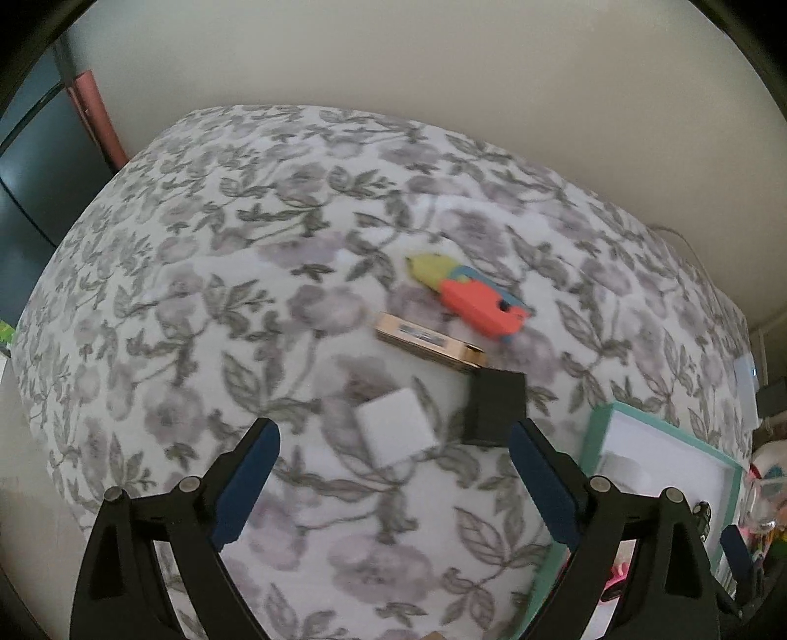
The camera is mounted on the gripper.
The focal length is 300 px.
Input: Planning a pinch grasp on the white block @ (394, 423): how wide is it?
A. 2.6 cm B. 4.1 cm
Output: B. 4.1 cm
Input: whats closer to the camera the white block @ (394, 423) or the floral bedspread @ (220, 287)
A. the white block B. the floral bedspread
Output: A. the white block
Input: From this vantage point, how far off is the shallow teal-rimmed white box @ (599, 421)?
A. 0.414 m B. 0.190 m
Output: B. 0.190 m
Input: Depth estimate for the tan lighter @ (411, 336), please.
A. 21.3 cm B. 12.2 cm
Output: A. 21.3 cm
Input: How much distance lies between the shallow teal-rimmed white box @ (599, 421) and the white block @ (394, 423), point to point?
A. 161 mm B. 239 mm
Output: A. 161 mm
